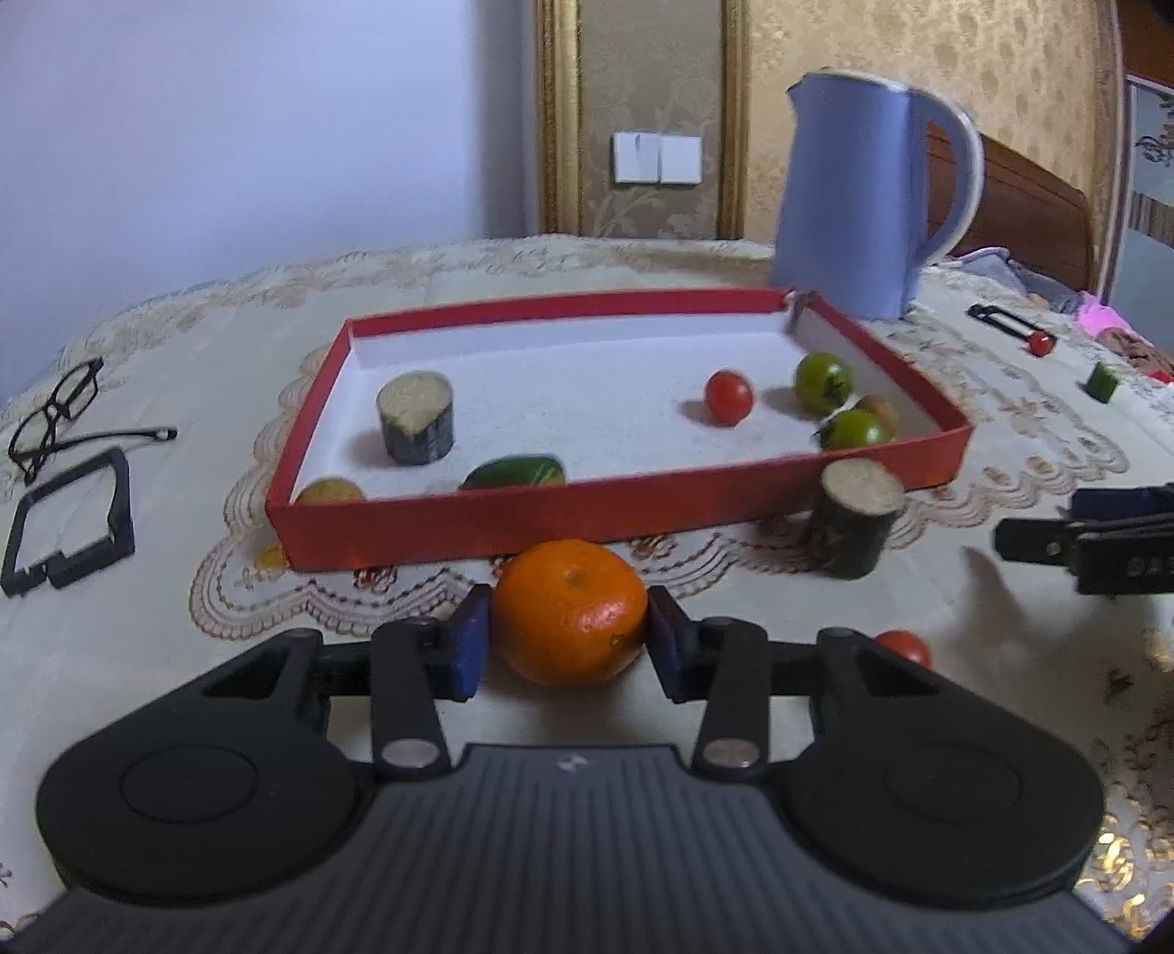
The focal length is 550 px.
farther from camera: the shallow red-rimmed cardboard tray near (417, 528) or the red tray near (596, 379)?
The red tray, by depth.
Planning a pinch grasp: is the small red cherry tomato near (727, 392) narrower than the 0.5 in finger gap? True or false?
false
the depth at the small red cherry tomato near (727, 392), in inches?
10.4 in, roughly.
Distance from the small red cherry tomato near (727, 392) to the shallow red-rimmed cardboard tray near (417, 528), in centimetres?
About 16.5 cm apart.
